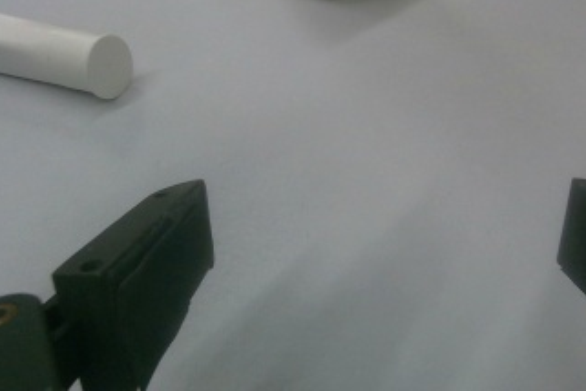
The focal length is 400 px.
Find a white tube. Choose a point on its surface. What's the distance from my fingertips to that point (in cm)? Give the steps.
Where the fingertips would meet: at (383, 194), depth ≈ 11.2 cm
White tube: at (11, 46), depth ≈ 15.8 cm
Ahead = object depth - fingertip depth = 15.8 - 11.2 = 4.6 cm
Right of the fingertips ≈ -14.5 cm
Down from the fingertips ≈ -5.7 cm
Distance = sqrt(ahead^2 + right^2 + down^2) = sqrt(4.6^2 + (-14.5)^2 + (-5.7)^2) = 16.2 cm
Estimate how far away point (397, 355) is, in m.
0.118
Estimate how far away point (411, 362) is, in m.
0.117
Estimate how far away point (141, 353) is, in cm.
6.3
